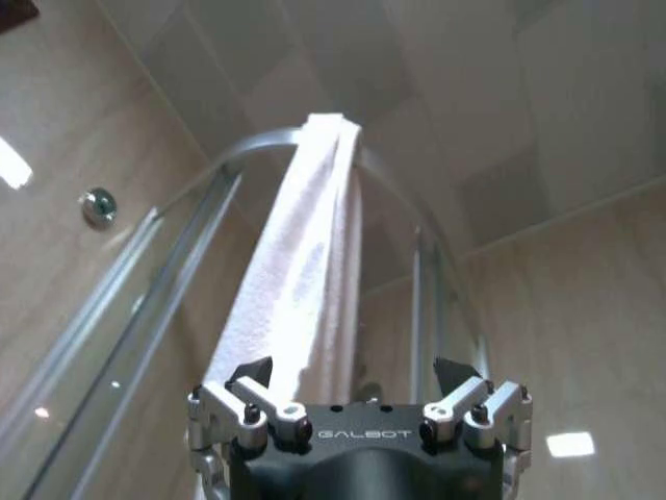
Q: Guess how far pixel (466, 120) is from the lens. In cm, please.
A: 117 centimeters
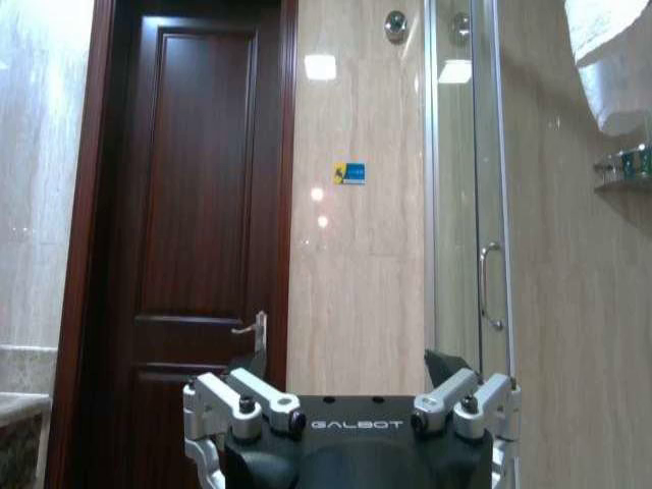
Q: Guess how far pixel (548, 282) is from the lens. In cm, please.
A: 123 centimeters
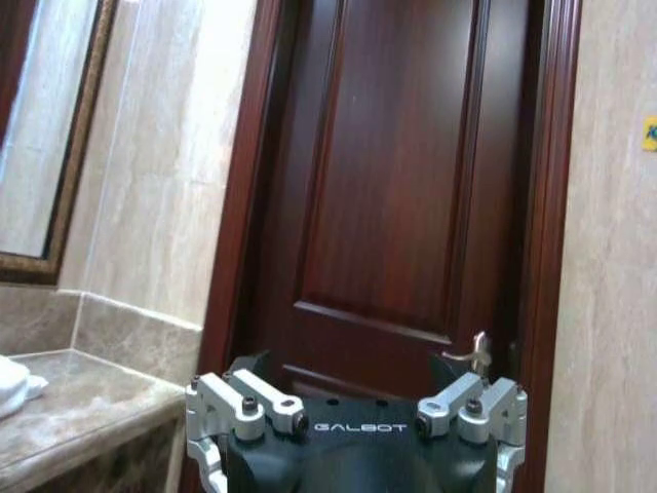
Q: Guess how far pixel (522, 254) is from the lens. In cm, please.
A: 79 centimeters
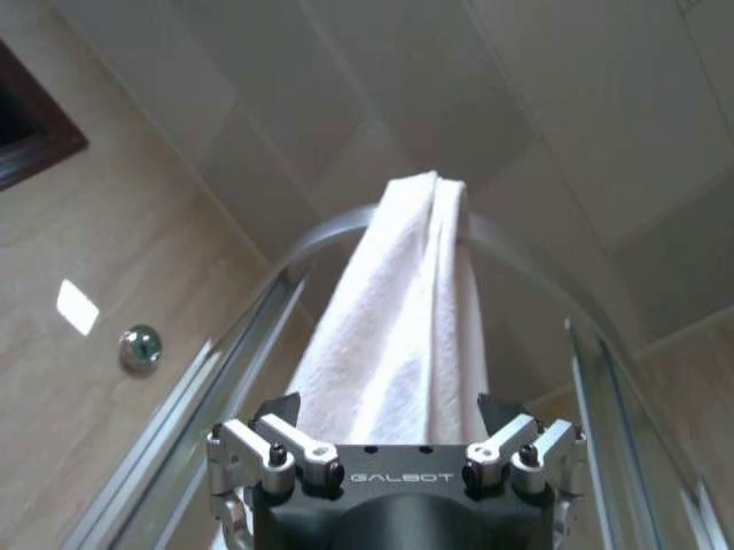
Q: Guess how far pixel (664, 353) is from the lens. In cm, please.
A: 103 centimeters
